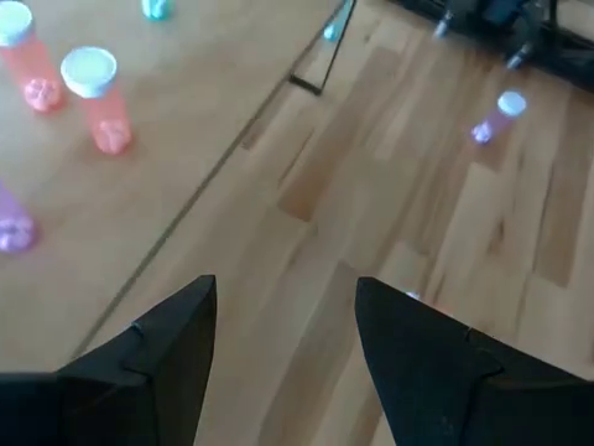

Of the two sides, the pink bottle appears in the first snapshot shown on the left.
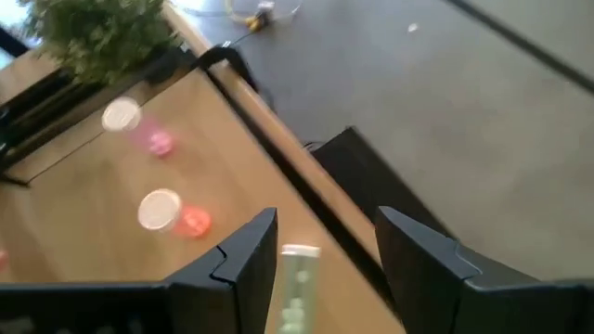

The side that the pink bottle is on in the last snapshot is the left.
